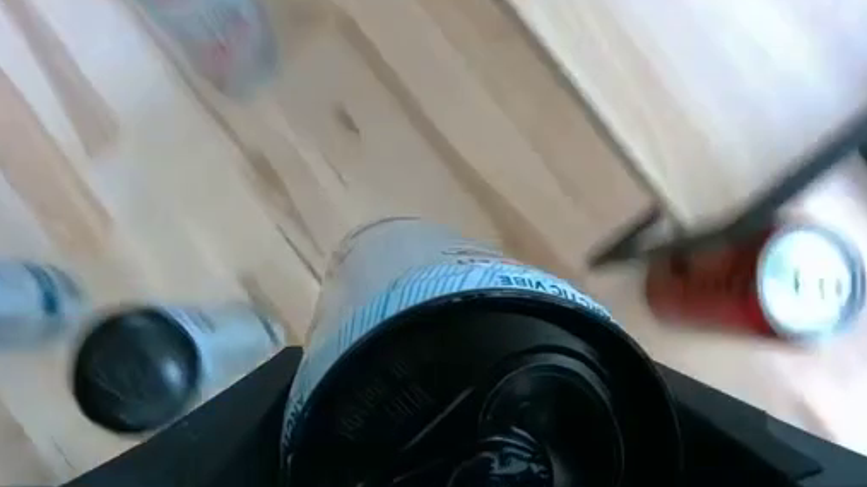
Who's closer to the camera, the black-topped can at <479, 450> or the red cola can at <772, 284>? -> It's the black-topped can.
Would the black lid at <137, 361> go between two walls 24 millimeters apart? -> no
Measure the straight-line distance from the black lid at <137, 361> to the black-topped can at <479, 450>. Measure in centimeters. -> Roughly 20.0 centimeters in a straight line.
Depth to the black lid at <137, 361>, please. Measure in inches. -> I'd say 9.0 inches.
